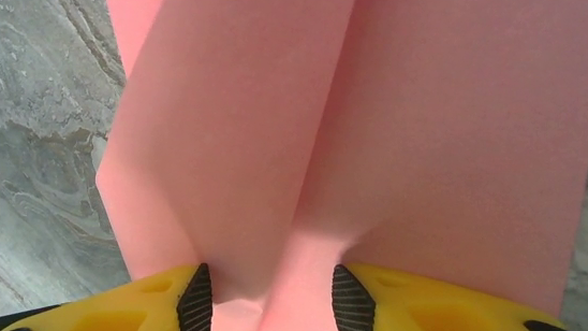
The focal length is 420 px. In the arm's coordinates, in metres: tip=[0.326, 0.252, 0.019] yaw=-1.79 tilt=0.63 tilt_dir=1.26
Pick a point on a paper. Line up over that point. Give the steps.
Paper: pixel (449, 154)
Going straight down, the gripper lands at: (295, 261)
Error right in the image ~ 0.030 m
Error up in the image ~ 0.036 m
Image right, in the arm's axes = (cos(yaw), sin(yaw)) = (cos(-1.79), sin(-1.79)) = (-0.217, -0.976)
Image up, in the arm's axes = (-sin(yaw), cos(yaw)) = (0.976, -0.217)
Move = error right * image right + error up * image up = 0.030 * (-0.217, -0.976) + 0.036 * (0.976, -0.217) = (0.029, -0.037) m
Goal = tip + move = (0.326, 0.252) + (0.029, -0.037) = (0.355, 0.215) m
Distance to move = sqrt(0.029**2 + (-0.037)**2) = 0.047 m
Lined up to begin with (within 0.02 m)? 0.047 >= 0.02, so no
